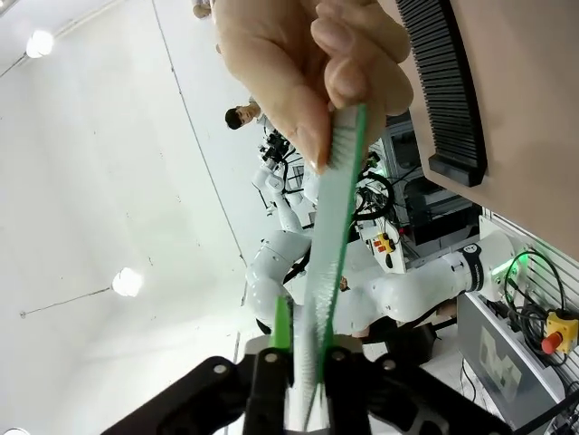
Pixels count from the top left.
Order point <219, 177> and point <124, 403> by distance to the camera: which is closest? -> Point <124, 403>
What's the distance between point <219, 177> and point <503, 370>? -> 15.5 feet
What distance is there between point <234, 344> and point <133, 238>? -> 8.6 feet
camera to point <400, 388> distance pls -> 0.3 feet
